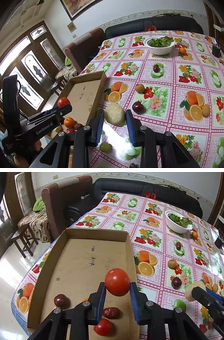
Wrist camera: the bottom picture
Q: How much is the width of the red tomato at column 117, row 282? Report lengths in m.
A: 0.030 m
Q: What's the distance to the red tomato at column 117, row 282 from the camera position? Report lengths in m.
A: 0.108 m
